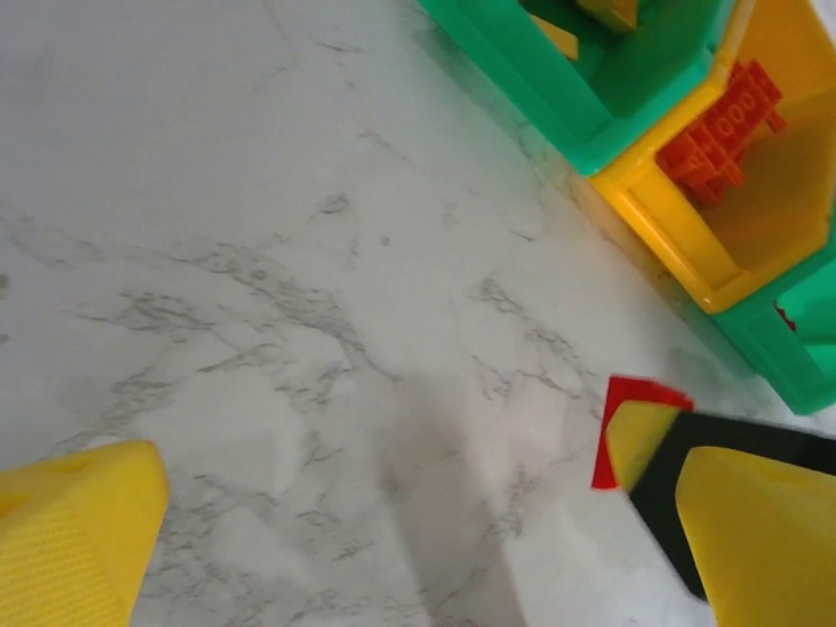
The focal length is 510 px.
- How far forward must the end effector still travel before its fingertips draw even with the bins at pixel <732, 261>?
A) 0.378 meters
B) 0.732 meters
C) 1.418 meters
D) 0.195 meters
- D)
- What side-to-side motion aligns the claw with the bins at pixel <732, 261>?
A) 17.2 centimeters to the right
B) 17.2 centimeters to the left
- A)
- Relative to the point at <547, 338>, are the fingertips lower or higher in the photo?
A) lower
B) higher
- A)
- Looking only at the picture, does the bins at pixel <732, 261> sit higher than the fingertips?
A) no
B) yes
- B)
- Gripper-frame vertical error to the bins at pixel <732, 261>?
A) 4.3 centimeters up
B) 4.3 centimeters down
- B)
